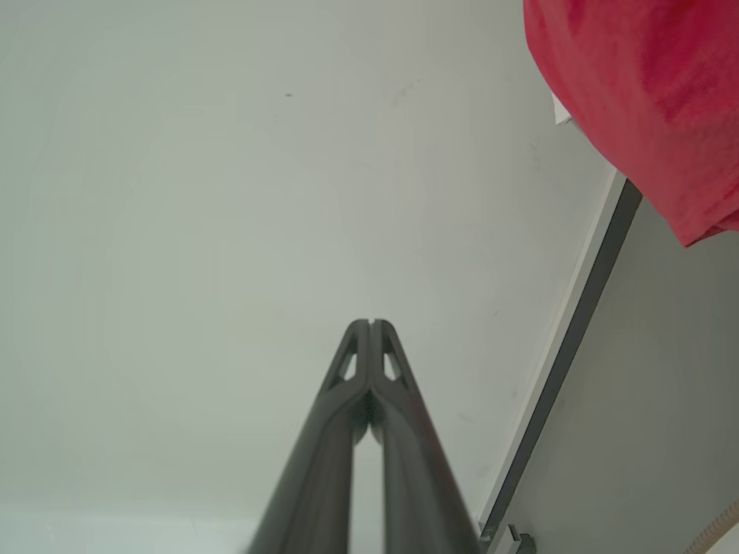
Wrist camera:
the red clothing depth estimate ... 19 cm
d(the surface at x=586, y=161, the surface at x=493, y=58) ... 22 cm
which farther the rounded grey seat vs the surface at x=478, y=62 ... not in the image
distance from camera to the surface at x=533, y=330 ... 75 cm
